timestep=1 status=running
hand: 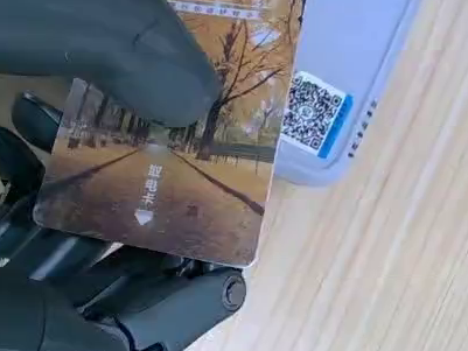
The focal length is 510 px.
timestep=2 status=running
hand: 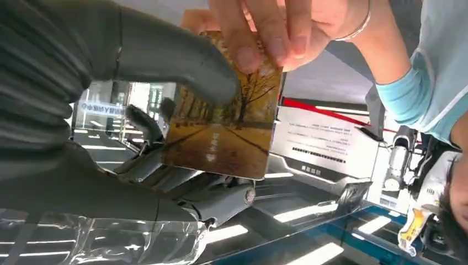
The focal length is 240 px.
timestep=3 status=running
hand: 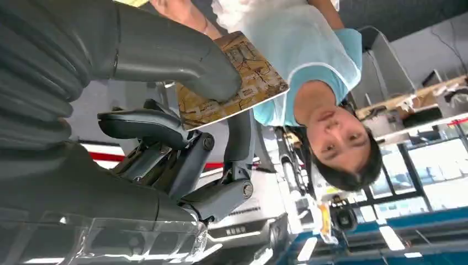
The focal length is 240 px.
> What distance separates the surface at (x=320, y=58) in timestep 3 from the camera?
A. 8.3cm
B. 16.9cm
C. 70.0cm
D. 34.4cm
C
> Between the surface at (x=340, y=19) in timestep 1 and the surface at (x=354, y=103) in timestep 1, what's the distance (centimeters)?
2.6cm
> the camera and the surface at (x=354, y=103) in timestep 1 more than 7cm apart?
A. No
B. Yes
B
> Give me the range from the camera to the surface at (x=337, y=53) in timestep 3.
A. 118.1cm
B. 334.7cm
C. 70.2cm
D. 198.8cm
C
